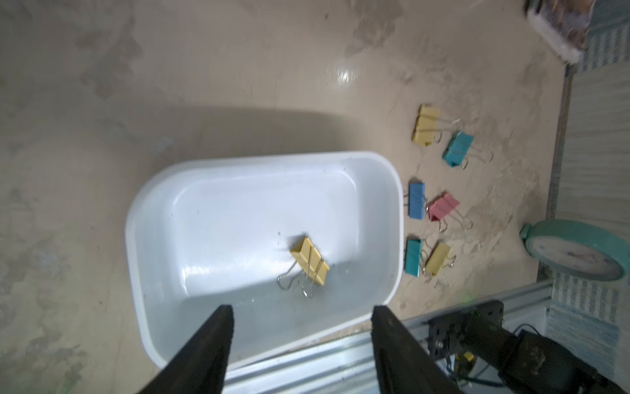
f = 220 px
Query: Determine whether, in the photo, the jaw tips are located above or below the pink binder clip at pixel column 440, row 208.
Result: Below
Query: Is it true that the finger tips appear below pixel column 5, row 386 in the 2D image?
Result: No
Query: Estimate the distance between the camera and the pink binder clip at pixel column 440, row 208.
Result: 36.5 centimeters
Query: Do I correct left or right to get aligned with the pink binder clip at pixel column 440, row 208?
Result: Right
